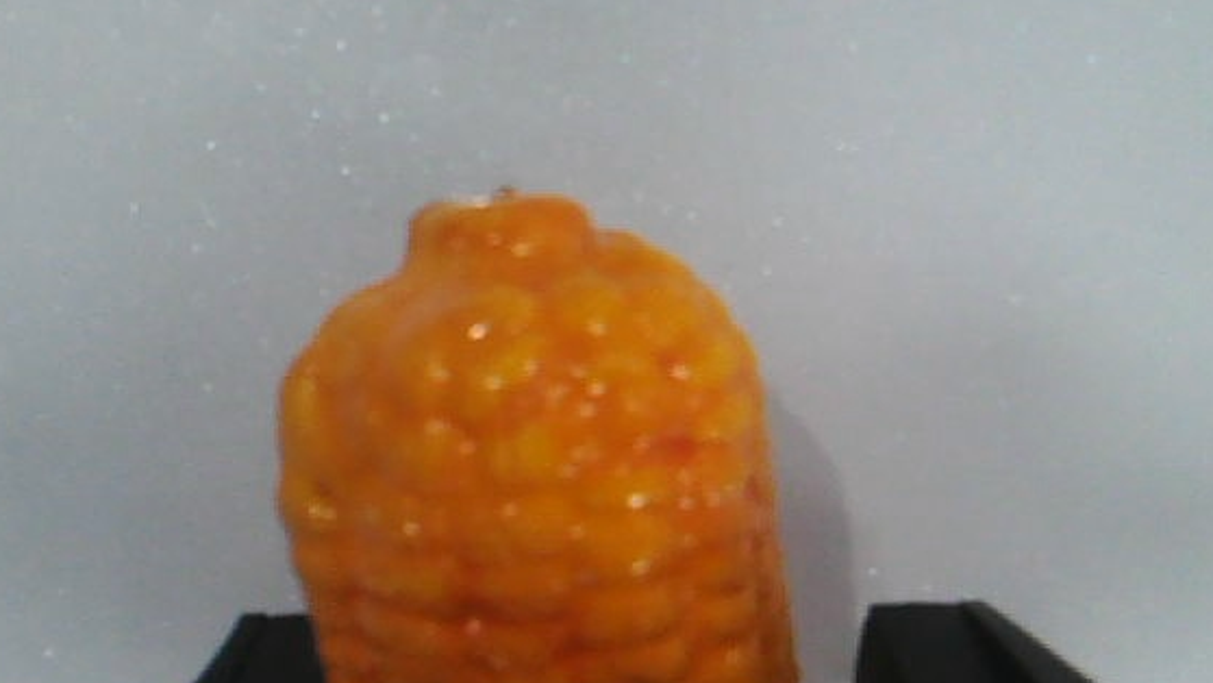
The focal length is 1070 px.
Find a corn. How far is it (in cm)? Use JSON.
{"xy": [527, 483], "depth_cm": 8.3}
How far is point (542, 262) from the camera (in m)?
0.09
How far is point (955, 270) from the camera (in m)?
0.12
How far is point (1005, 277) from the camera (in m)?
0.12
